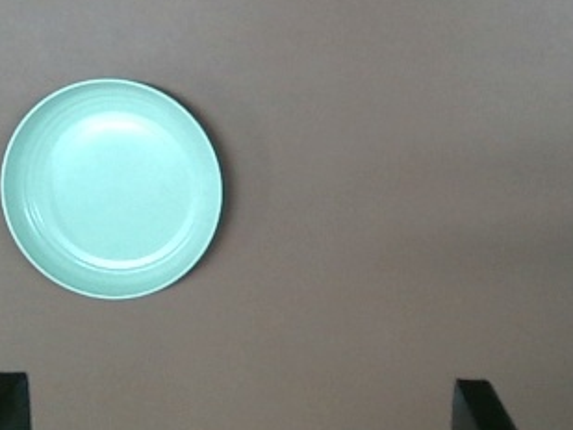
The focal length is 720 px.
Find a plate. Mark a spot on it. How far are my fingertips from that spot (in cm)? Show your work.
Where the fingertips would meet: at (242, 415), depth ~ 16.4 cm
Plate: at (110, 171), depth ~ 66.0 cm
Ahead = object depth - fingertip depth = 66.0 - 16.4 = 49.6 cm
Right of the fingertips ~ -15.2 cm
Down from the fingertips ~ -3.7 cm
Straight-line distance = sqrt(ahead**2 + right**2 + down**2) = sqrt(49.6**2 + (-15.2)**2 + (-3.7)**2) = 52.0 cm
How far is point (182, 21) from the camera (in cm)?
64.9
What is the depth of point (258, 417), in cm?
68.8
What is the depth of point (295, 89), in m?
0.654
